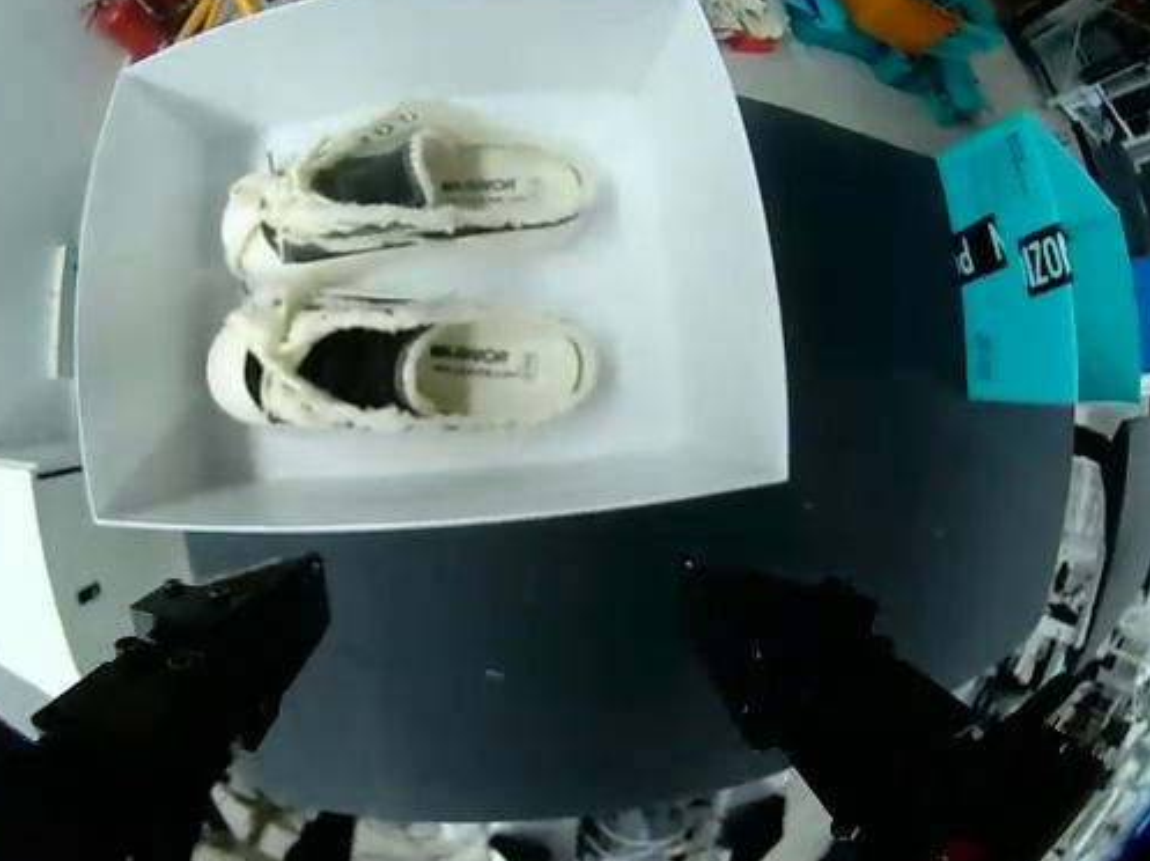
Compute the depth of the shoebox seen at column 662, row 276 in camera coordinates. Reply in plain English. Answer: Estimated at 342 mm.
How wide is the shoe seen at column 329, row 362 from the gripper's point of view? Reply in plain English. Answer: 69 mm or so.
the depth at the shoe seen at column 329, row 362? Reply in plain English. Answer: Roughly 278 mm.
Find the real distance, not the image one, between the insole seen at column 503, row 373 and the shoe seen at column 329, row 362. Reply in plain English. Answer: About 110 mm, straight-line.
